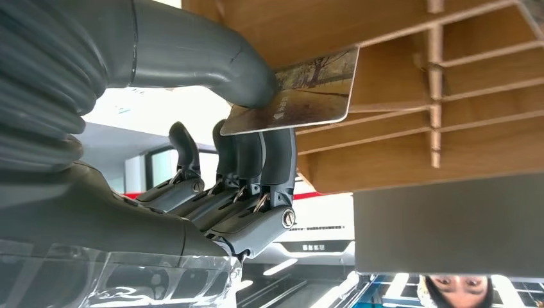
1. Give me the difference in range between pixel x=303, y=215 and pixel x=465, y=256, the first being farther.
Pixel x=303, y=215 is farther from the camera than pixel x=465, y=256 by 722.0cm.
2. Estimate the camera's range to pixel x=525, y=234.
The depth of pixel x=525, y=234 is 24.3cm.
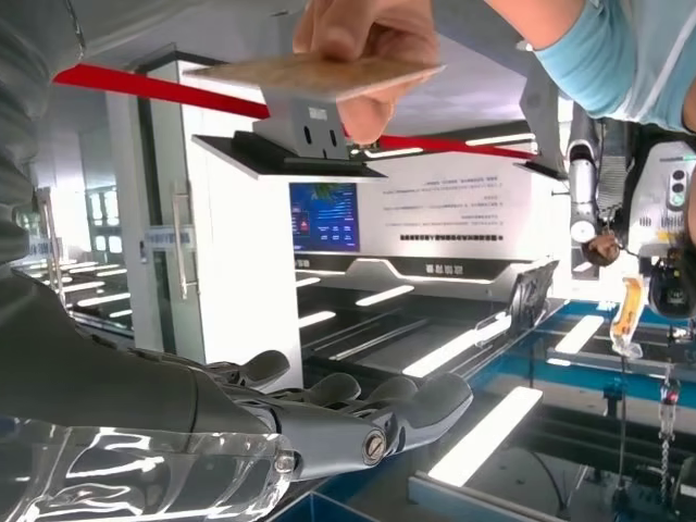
3. Give me the difference in range between pixel x=228, y=250 and pixel x=683, y=309, the first being farther.
Pixel x=228, y=250 is farther from the camera than pixel x=683, y=309 by 173.1cm.
4. Estimate the camera's range to pixel x=527, y=248.
The depth of pixel x=527, y=248 is 661.7cm.
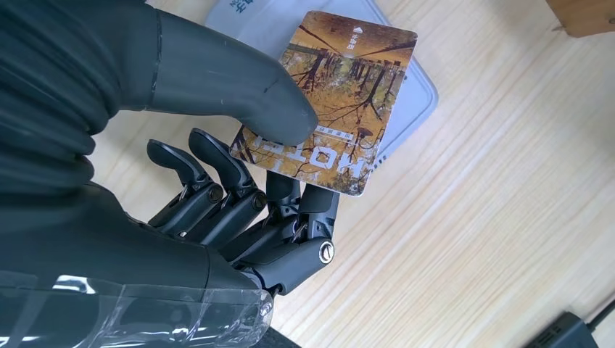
5. Estimate the camera's range to pixel x=463, y=183.
The depth of pixel x=463, y=183 is 23.4cm.
